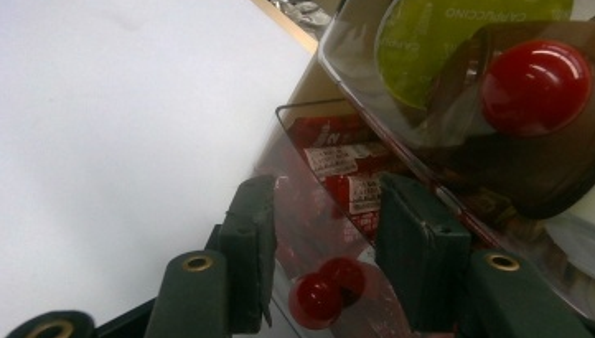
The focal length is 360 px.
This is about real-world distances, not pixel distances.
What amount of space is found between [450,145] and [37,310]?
148 millimetres

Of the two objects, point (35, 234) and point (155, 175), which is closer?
point (35, 234)

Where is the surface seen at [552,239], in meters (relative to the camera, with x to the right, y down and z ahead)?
(0.064, 0.018, 0.089)

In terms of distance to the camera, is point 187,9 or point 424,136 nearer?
point 424,136

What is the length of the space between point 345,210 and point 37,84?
192 millimetres

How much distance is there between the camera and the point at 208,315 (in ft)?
0.177

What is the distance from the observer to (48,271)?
13.6cm

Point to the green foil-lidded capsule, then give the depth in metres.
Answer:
(460,25), 0.098 metres

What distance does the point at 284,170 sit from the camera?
0.441 ft

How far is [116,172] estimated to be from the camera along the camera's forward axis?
18.0 cm

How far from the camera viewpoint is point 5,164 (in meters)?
0.158

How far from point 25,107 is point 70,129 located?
0.024 meters

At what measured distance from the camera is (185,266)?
0.067 m

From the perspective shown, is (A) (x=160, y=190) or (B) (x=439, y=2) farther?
(A) (x=160, y=190)

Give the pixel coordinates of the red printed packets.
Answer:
(338, 175)

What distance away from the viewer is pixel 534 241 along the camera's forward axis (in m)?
0.087

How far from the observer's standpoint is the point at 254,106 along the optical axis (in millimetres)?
276

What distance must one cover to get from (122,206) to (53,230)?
3.0 cm

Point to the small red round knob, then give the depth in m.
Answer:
(317,300), 0.092 m

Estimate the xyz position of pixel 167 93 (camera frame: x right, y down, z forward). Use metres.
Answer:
(-0.087, -0.051, 0.241)
